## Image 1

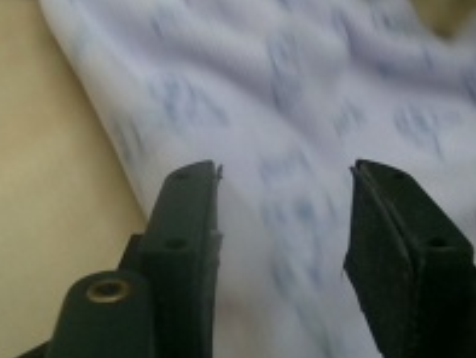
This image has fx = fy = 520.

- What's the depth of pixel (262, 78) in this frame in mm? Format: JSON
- {"estimate_mm": 174}
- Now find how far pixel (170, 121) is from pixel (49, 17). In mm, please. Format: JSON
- {"estimate_mm": 57}
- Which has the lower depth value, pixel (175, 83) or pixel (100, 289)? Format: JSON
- {"estimate": "pixel (100, 289)"}
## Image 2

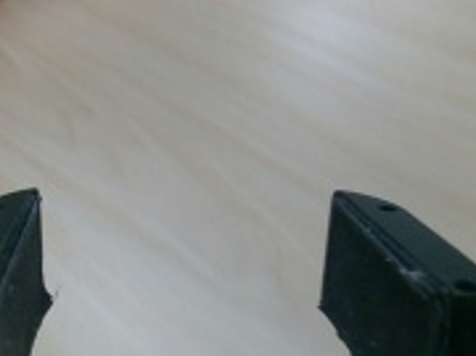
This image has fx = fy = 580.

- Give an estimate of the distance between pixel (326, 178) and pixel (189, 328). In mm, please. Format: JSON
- {"estimate_mm": 92}
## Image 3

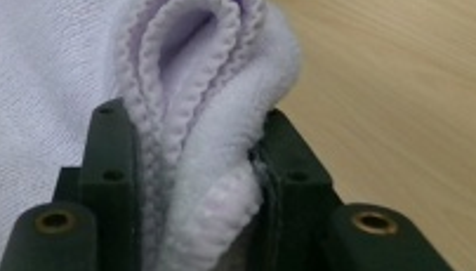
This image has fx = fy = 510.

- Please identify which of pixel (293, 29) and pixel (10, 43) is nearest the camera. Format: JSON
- {"estimate": "pixel (10, 43)"}
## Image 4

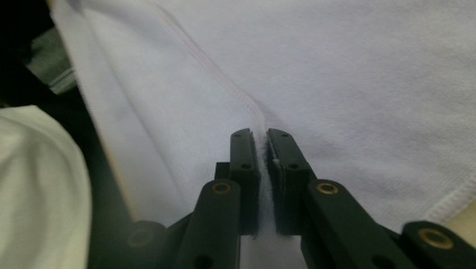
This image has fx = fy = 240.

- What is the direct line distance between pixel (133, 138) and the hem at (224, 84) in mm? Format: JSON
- {"estimate_mm": 64}
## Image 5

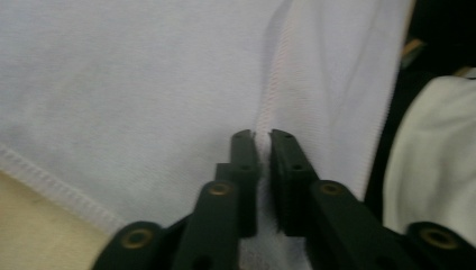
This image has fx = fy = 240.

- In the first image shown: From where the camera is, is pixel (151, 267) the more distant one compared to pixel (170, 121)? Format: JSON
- {"estimate": false}
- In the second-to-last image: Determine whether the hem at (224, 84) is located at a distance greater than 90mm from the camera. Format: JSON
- {"estimate": true}
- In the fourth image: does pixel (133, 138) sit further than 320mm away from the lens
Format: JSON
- {"estimate": false}
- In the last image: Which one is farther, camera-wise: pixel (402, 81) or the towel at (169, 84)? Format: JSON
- {"estimate": "pixel (402, 81)"}
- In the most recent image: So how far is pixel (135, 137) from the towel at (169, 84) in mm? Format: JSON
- {"estimate_mm": 31}
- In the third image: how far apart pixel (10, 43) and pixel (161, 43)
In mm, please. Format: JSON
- {"estimate_mm": 74}
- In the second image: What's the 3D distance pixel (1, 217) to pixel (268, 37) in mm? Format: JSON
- {"estimate_mm": 266}
